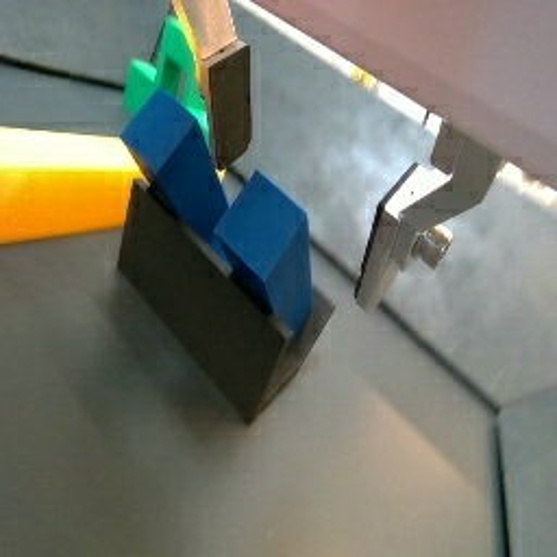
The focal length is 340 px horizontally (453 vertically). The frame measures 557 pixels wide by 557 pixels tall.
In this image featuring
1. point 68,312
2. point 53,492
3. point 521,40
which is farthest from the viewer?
point 68,312

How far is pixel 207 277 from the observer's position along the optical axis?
0.185m

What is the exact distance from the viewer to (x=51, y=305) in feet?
0.590

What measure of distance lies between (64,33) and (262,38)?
265mm

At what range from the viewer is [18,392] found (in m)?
0.142

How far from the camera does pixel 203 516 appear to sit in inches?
5.61

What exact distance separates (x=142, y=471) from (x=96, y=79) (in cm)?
43.1

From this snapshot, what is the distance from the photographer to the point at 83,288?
199 mm

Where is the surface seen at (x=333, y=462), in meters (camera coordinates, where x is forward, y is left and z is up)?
(0.196, -0.036, -0.078)

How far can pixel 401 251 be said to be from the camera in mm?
107

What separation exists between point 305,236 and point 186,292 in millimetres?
77

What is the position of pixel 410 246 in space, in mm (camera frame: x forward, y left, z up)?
(105, -43, 8)

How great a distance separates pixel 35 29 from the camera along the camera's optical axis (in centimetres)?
38.0

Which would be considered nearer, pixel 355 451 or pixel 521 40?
pixel 521 40

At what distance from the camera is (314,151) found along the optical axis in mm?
446

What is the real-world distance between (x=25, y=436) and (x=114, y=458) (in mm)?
34

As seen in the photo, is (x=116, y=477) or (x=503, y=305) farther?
(x=503, y=305)

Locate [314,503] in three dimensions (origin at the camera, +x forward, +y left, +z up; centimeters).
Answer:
(17.1, -2.1, -8.4)

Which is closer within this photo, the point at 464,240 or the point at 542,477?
the point at 542,477

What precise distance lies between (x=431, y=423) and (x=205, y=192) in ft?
0.719

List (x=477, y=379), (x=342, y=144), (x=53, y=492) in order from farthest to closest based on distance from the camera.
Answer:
(x=342, y=144) > (x=477, y=379) > (x=53, y=492)

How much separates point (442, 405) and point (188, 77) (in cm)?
36.4

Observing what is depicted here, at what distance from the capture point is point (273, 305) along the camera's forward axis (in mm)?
167
